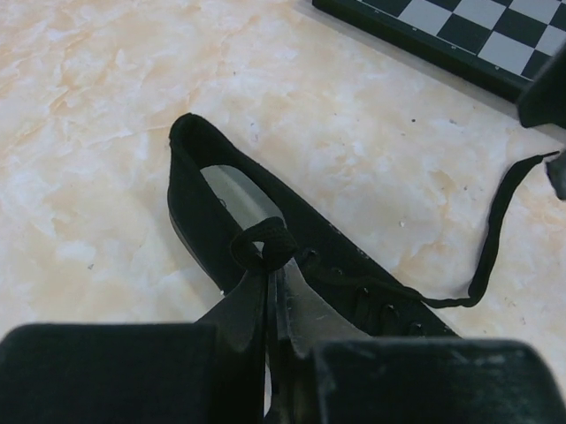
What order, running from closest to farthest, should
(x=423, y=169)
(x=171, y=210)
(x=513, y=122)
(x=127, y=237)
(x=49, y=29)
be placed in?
1. (x=171, y=210)
2. (x=127, y=237)
3. (x=423, y=169)
4. (x=513, y=122)
5. (x=49, y=29)

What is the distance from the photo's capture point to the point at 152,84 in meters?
0.308

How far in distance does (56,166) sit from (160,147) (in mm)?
75

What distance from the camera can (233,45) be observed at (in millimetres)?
331

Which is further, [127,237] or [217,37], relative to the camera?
[217,37]

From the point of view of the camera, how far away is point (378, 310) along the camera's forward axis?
0.192m

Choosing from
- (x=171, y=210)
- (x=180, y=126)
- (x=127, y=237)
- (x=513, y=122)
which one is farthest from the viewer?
(x=513, y=122)

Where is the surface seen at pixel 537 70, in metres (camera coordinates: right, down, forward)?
(0.203, -0.113, 0.307)

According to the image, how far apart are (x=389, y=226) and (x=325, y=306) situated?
17.9 centimetres

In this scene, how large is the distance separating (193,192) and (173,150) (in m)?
0.025

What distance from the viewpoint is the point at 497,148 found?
0.297m

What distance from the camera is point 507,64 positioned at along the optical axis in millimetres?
308

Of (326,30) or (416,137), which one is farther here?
(326,30)

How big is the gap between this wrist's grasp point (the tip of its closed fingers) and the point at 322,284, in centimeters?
4.6

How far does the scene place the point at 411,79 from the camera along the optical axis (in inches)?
12.75

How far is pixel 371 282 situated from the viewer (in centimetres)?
19.5

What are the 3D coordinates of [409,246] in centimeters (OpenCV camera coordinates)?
(8.5, 2.4, 25.9)

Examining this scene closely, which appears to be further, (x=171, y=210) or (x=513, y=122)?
(x=513, y=122)

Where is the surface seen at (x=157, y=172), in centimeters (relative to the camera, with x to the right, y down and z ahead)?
(-9.0, -2.8, 27.3)

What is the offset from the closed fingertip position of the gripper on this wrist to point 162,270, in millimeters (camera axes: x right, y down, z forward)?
(-74, 18, 94)

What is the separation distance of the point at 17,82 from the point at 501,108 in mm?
396

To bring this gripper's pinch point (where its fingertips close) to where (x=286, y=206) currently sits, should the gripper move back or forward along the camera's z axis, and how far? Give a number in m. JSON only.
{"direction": "forward", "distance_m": 0.062}

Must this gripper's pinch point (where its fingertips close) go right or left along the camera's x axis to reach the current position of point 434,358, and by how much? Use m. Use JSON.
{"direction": "right", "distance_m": 0.017}

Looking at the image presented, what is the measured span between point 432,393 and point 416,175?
0.269m

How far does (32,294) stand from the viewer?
23.2cm

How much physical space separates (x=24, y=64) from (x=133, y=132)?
123 mm

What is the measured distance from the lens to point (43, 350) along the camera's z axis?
0.108 ft
